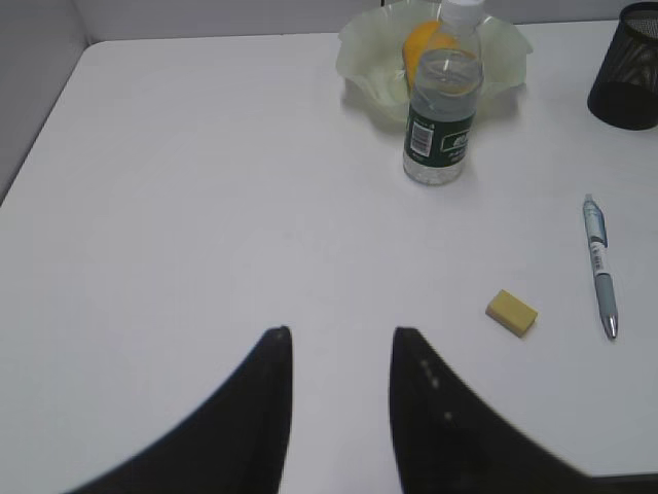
The bottle: lateral and vertical shift needed to align the TCP?
9.2 centimetres right, 1.3 centimetres up.
How far past the fingertips, in the pointing direction, is the blue pen?
27.9 centimetres.
How far must the arm move sideways so the gripper is aligned with the blue pen?
21.5 centimetres right.
Tell the distance of the fingers tips to the eraser.
29.9 centimetres.
